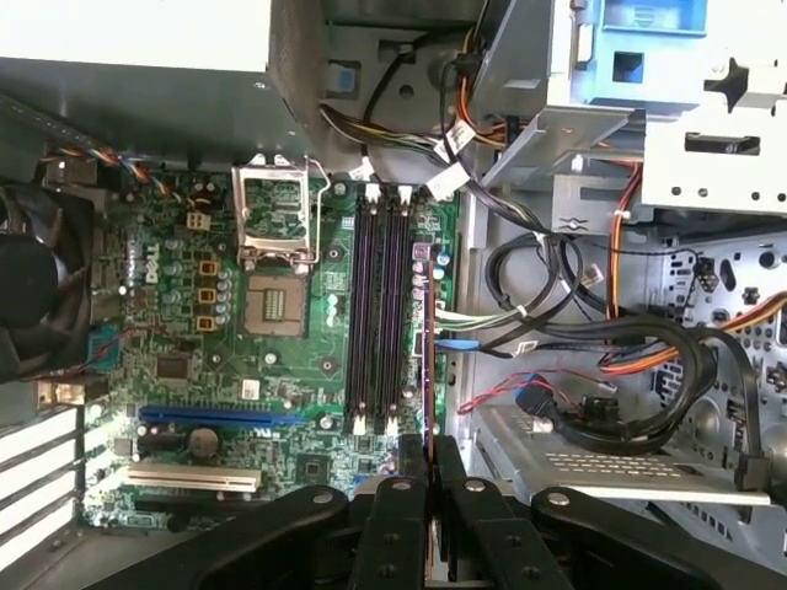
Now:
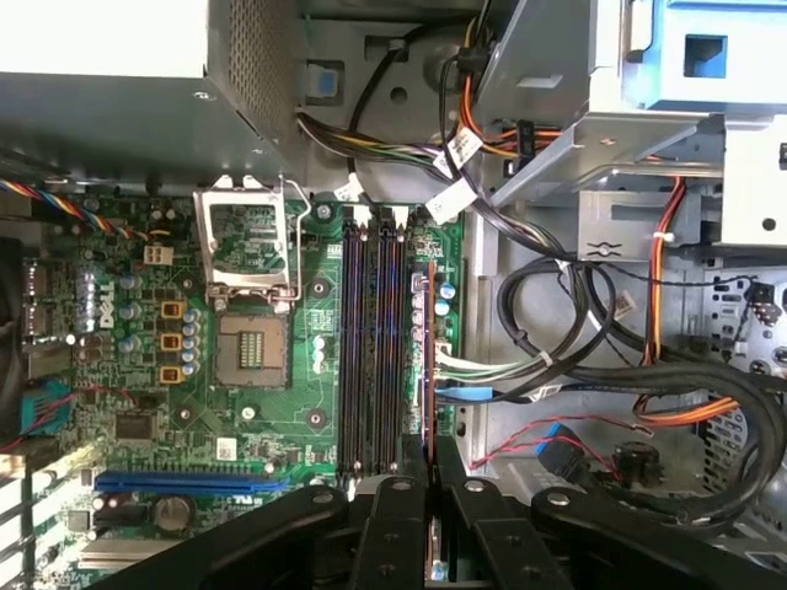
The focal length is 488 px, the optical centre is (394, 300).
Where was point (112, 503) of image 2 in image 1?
[153, 430]
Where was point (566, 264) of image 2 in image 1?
[542, 236]
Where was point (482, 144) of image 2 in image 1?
[475, 134]
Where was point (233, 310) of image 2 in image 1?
[260, 270]
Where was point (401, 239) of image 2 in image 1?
[405, 213]
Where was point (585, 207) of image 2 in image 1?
[559, 188]
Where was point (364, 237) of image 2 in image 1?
[374, 211]
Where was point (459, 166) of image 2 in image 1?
[455, 152]
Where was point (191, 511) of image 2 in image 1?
[219, 442]
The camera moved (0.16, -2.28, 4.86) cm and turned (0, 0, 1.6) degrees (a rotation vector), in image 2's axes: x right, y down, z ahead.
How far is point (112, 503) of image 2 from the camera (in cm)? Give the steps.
Same point in image 1: (153, 430)
Lens distortion: small
With the camera's turn undone = (153, 430) rotated by (0, 0, -1.6) degrees = (157, 437)
Parallax in y = 437 - 503 = -66 px
Pixels from centre = 437 - 300 = 137 px
Depth = (focal length * move down - pixels from centre * move ahead) / parallax = (488 * (-2.28) - 137 * 4.86) / (-66) = (-1112.64 - 665.82) / (-66) = -1778.46 / (-66) = 26.9 cm
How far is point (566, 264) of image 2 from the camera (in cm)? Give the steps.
Same point in image 1: (542, 236)
Lens distortion: small
With the camera's turn undone = (542, 236) rotated by (0, 0, -1.6) degrees = (540, 232)
Parallax in y = 232 - 264 = -32 px
Pixels from centre = 232 - 300 = -68 px
Depth = (focal length * move down - pixels from centre * move ahead) / parallax = (488 * (-2.28) - (-68) * 4.86) / (-32) = (-1112.64 - (-330.48)) / (-32) = -782.16 / (-32) = 24.4 cm
